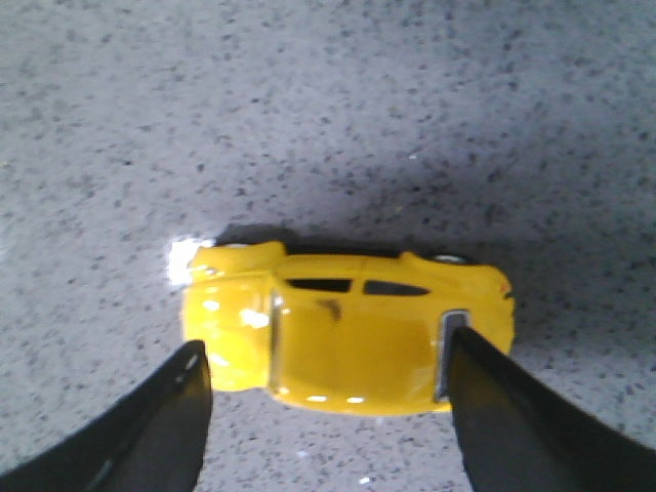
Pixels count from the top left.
Q: What's the range from the camera to the point at 297,427?
A. 9.0 centimetres
B. 18.3 centimetres
A: B
Q: Say the depth of the point at 313,276.
A. 54.4 centimetres
B. 7.4 centimetres
C. 28.0 centimetres
D. 14.4 centimetres
A: D
Q: Of the point at 616,284 and the point at 198,371, which sits deeper in the scene?
A. the point at 616,284
B. the point at 198,371
A: A
Q: Please tell me whether the point at 110,295 or the point at 583,198 is farther from the camera.
A. the point at 110,295
B. the point at 583,198
A: A
